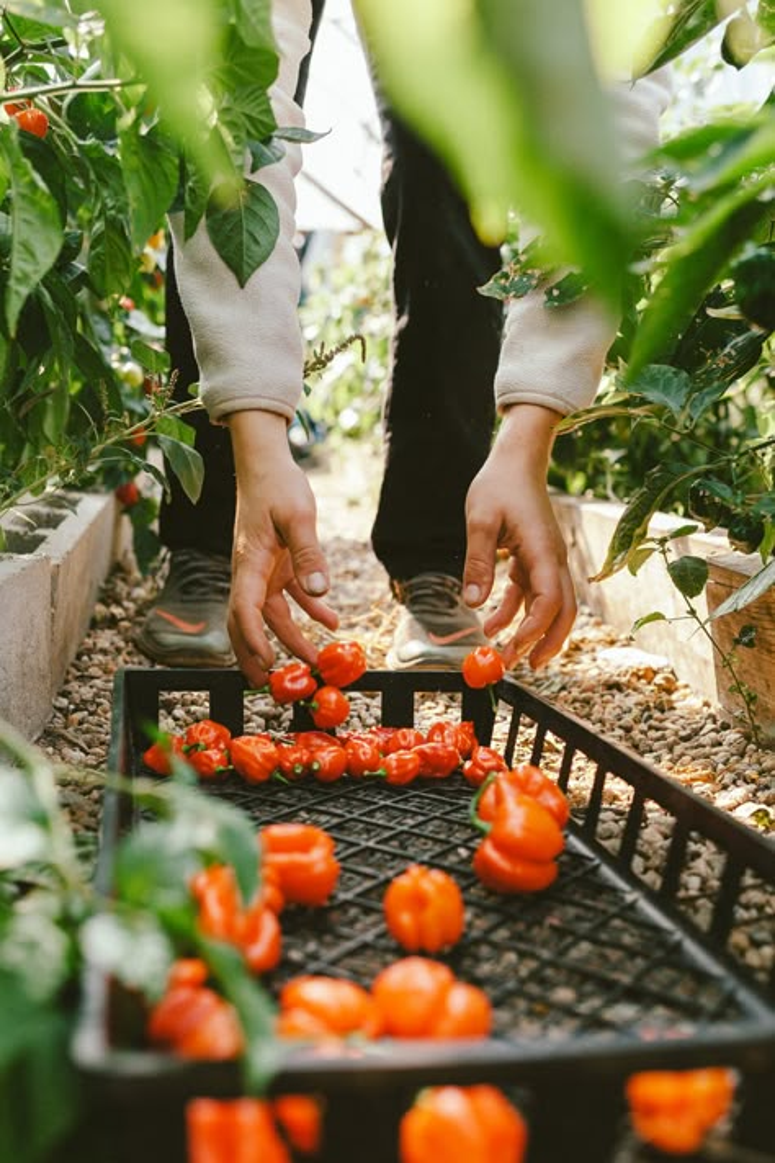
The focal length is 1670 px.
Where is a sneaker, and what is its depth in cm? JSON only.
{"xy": [190, 614], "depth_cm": 174.2}
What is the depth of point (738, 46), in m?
1.329
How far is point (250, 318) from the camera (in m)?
1.332
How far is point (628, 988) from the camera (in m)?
0.978
